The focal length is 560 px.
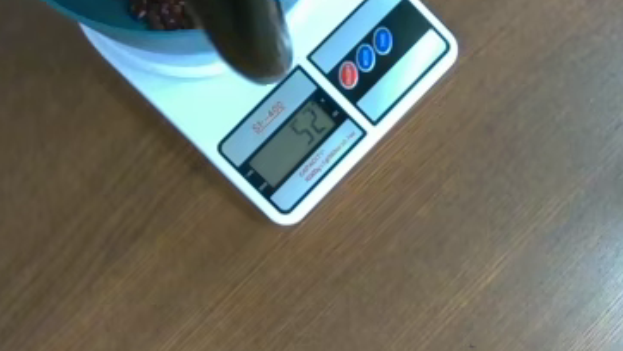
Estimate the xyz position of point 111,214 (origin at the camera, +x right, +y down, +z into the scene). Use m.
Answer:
(-0.119, 0.023, 0.333)

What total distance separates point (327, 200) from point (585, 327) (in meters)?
0.170

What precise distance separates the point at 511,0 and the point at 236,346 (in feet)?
0.892

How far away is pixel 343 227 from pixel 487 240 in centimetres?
8.7

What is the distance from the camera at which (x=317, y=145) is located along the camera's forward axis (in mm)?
324

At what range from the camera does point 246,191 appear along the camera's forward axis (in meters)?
0.318

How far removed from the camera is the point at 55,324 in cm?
32.0

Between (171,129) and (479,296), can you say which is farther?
(171,129)

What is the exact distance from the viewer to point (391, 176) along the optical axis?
0.337 metres

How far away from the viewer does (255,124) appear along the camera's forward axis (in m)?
0.322

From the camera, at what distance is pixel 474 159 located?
1.113 feet

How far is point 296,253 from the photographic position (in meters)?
0.328

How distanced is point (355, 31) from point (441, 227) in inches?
4.94

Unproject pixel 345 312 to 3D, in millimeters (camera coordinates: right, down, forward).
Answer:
(20, 80, 321)

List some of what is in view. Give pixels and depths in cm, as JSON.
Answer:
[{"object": "blue button", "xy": [362, 61], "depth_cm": 33.1}]

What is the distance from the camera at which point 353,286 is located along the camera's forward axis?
32.4cm

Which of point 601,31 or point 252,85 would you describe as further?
point 601,31
